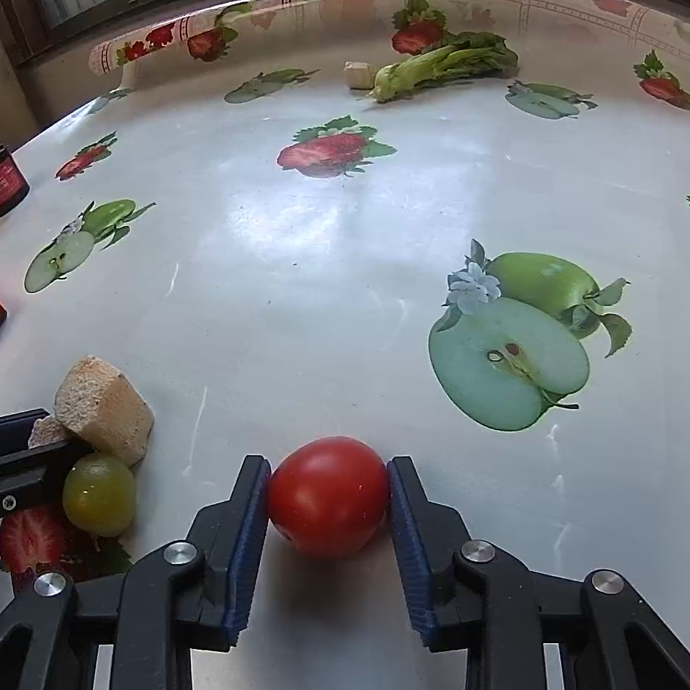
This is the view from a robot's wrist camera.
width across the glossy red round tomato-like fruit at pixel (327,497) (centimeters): 3
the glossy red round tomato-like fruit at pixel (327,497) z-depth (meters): 0.10
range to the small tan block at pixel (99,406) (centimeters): 13
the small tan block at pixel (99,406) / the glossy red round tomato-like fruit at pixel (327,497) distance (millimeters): 80
